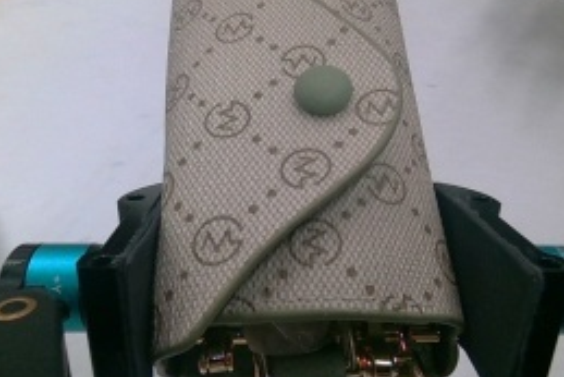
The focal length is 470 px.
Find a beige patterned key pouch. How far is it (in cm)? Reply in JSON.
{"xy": [303, 251], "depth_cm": 8.7}
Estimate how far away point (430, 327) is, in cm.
9.1
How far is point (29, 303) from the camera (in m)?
0.071
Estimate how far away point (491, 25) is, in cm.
34.8
